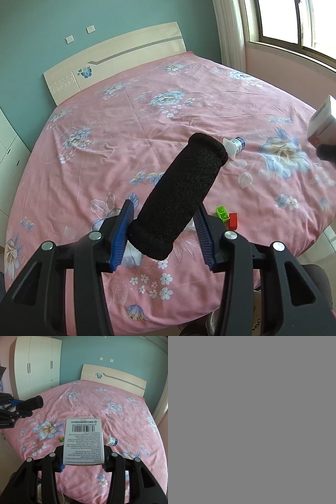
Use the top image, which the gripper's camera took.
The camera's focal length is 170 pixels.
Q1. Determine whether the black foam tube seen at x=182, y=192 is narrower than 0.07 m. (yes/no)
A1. yes

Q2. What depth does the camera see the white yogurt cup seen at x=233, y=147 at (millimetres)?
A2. roughly 510 mm

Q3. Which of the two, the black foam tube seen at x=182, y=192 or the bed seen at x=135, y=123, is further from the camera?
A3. the bed

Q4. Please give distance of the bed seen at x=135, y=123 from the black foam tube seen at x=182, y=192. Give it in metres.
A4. roughly 0.783 m

